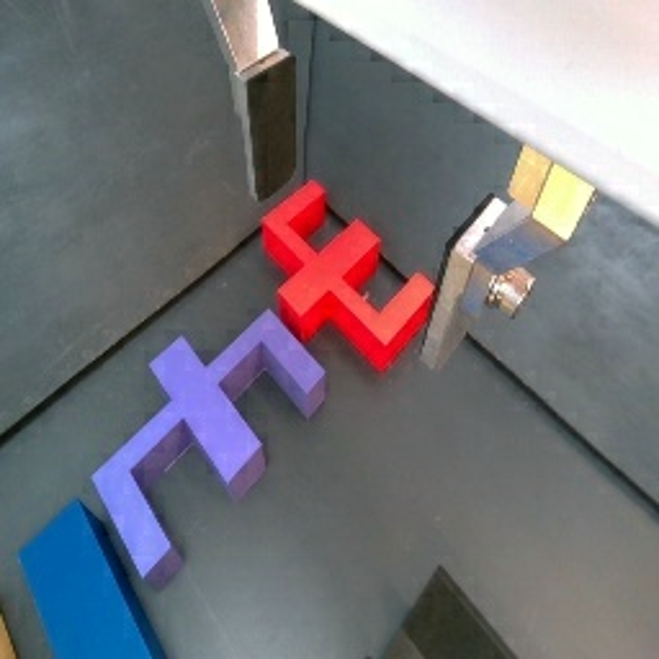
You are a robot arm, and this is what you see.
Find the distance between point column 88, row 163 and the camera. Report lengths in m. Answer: 0.322 m
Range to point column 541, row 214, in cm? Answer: 9.7 cm
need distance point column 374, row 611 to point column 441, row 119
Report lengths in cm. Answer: 30.6 cm
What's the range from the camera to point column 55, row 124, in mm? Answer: 306 mm
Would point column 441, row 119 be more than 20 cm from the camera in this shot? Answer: Yes
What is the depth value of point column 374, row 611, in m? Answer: 0.258 m
